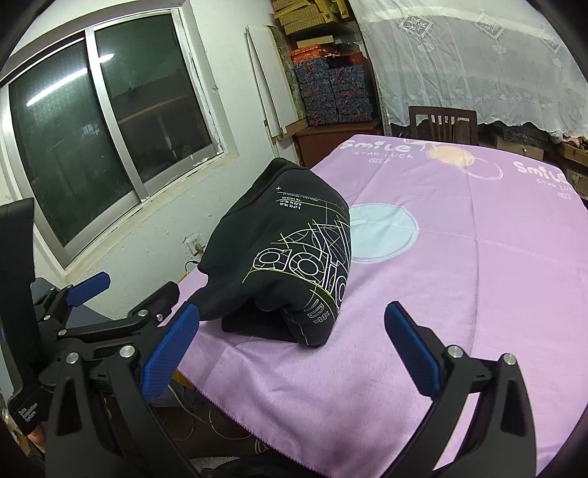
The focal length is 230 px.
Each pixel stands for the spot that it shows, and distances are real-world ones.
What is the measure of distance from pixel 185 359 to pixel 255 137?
135.1 centimetres

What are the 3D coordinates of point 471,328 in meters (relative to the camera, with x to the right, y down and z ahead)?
(0.216, 0.103, 0.193)

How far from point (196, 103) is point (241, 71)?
13.54 inches

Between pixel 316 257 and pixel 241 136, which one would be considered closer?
pixel 316 257

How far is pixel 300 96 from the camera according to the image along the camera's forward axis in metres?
1.437

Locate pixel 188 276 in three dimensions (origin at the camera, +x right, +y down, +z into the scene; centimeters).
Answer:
(-20.1, 6.7, 40.7)

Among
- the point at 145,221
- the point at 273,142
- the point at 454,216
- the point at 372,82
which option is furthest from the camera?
the point at 273,142

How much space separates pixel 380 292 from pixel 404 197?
0.797ft

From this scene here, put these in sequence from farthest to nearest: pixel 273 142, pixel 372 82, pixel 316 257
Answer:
pixel 273 142 → pixel 372 82 → pixel 316 257

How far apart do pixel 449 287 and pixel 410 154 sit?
48.1 centimetres

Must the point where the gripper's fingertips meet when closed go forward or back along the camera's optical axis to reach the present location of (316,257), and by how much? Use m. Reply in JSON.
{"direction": "forward", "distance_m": 0.101}

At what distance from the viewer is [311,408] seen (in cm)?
18.2

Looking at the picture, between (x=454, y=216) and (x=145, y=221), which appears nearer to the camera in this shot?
(x=454, y=216)

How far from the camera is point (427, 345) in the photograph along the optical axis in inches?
2.83

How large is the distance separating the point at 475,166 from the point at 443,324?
0.499 m

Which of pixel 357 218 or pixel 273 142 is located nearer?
pixel 357 218

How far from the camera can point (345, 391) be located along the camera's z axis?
190 mm

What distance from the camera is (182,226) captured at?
108.7cm

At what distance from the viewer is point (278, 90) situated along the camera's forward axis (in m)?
1.281

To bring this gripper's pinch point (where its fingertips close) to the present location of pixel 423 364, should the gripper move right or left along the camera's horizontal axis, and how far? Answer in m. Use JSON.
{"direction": "right", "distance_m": 0.050}

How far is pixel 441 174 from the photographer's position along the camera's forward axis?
45.0 cm

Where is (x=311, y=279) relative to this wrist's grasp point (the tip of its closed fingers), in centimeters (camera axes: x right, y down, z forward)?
(1.8, -0.2, 8.0)

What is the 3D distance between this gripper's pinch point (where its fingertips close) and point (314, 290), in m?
0.078

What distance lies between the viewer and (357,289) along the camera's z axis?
289 mm

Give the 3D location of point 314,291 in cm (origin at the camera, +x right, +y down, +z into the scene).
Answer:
(2.1, 4.5, 20.3)

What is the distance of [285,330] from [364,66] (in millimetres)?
1524

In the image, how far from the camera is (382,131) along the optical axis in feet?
4.099
